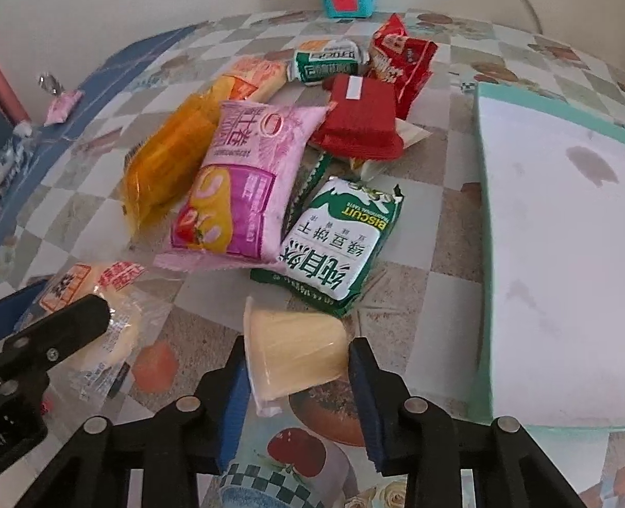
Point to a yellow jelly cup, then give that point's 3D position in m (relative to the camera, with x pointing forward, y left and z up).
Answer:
(293,335), at (0.114, 0.007, -0.030)

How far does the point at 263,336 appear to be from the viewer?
0.11 meters

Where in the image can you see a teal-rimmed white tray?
[588, 267]

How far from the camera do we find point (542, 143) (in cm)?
19.2

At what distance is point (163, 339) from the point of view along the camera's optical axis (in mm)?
162

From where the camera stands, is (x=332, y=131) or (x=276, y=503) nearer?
(x=276, y=503)

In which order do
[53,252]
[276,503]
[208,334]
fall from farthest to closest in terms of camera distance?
1. [53,252]
2. [208,334]
3. [276,503]

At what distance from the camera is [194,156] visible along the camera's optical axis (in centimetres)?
20.0

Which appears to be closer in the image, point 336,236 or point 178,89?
point 336,236

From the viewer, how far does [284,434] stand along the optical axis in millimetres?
129

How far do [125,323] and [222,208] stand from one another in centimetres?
7.1

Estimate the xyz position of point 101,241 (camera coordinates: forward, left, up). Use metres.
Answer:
(0.212, 0.167, 0.011)

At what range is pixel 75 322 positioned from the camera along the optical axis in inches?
3.96

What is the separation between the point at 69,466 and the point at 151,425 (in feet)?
0.08

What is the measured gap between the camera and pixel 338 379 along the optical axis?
0.14 m

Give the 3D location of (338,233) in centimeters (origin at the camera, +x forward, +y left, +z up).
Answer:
(15.2, -1.3, 1.0)

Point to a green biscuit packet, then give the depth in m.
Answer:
(338,249), 0.147 m

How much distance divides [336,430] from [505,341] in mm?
93

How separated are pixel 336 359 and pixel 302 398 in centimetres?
3.8

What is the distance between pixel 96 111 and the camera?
1.203 feet
